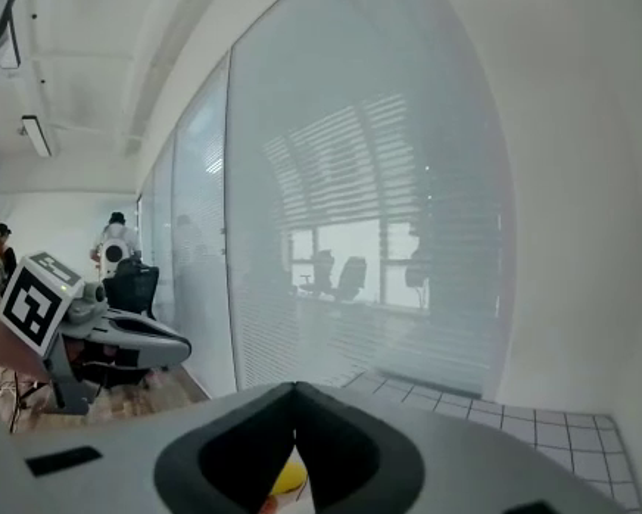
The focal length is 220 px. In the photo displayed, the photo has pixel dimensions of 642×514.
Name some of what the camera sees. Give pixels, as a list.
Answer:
- cob [289, 476]

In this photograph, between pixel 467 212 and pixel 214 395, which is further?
pixel 214 395

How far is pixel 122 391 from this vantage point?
1.18 meters

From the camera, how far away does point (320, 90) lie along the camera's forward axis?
64.7 centimetres

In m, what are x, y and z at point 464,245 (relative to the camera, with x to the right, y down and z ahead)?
(0.300, -0.028, 0.430)

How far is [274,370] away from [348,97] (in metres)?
1.02

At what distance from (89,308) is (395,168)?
0.61m

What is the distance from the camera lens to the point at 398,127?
1.661ft

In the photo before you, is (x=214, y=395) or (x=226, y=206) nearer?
(x=226, y=206)

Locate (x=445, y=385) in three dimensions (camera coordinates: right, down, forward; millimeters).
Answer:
(298, 290, 441)

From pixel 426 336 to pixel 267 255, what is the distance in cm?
61.4

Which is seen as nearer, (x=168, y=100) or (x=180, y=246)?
(x=180, y=246)

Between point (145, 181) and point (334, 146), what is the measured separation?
12.471 ft

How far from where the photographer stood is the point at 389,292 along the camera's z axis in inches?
21.39

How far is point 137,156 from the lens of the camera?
3.39 m

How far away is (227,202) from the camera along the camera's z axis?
1036mm

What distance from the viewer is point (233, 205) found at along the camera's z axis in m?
1.00

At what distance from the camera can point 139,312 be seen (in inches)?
58.74
